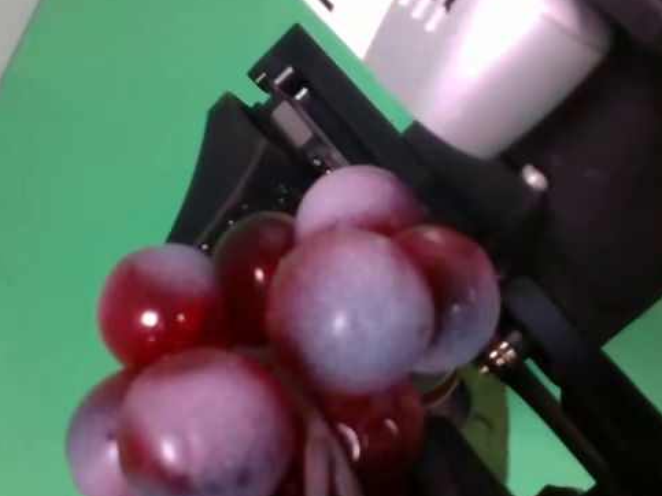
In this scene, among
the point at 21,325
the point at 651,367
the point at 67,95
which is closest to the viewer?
the point at 651,367

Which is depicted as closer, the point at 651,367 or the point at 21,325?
the point at 651,367

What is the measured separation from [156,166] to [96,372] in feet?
0.43

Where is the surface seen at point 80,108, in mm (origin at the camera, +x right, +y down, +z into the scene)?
(-158, -88, 526)

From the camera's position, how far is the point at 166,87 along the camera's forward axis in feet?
1.74

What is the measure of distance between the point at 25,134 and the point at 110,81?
0.206 feet

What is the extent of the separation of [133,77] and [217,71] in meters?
0.05

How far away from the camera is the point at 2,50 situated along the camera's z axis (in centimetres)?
53.8

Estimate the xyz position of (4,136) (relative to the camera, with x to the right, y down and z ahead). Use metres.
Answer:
(-0.204, -0.070, 0.520)

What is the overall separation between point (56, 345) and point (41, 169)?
115 millimetres

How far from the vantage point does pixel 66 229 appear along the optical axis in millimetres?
495

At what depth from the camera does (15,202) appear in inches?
19.79

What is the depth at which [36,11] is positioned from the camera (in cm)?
55.6

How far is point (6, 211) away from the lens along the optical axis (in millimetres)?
501

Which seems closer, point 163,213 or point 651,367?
point 651,367

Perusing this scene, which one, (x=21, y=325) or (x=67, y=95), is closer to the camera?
(x=21, y=325)

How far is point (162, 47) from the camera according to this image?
1.775 ft

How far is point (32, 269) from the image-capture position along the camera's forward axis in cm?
48.6

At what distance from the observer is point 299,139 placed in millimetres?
177

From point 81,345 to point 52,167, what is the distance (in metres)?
0.12

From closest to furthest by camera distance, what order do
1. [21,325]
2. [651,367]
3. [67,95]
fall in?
1. [651,367]
2. [21,325]
3. [67,95]

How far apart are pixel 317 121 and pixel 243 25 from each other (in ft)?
1.28

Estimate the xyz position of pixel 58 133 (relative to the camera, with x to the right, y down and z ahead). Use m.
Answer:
(-0.170, -0.071, 0.519)
